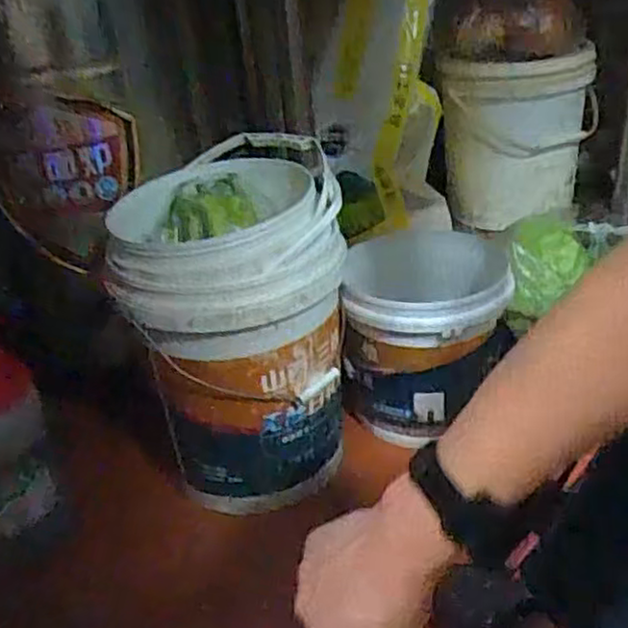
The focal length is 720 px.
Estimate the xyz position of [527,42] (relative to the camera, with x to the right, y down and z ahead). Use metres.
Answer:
(0.380, -0.482, 1.285)

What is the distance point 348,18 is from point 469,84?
0.26 metres

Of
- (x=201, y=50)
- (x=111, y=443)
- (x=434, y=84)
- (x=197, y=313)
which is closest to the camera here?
(x=197, y=313)

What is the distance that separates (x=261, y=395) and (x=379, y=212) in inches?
17.59

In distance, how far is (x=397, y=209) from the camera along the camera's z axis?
123.7cm

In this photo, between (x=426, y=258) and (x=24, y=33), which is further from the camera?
(x=426, y=258)

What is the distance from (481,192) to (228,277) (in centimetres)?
72.9

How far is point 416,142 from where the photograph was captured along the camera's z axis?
127.4 centimetres

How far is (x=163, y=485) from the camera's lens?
42.90 inches

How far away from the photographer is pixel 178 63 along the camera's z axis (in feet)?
3.60

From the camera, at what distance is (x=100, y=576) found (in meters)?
0.93

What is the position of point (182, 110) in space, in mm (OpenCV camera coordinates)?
(-200, -309, 1098)

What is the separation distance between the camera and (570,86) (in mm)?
1321

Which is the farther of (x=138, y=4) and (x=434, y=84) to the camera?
(x=434, y=84)

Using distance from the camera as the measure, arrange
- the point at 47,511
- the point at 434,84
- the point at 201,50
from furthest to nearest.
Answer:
the point at 434,84 → the point at 201,50 → the point at 47,511

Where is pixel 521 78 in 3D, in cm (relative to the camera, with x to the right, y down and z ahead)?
(37.4, -42.4, 130.1)

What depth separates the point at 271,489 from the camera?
101.1cm

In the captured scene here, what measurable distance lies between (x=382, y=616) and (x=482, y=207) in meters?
1.09

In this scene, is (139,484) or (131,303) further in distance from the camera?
(139,484)

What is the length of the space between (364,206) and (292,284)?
1.295 feet

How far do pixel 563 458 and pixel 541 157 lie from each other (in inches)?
42.30

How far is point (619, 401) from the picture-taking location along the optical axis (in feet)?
1.25

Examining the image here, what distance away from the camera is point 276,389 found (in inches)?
36.59
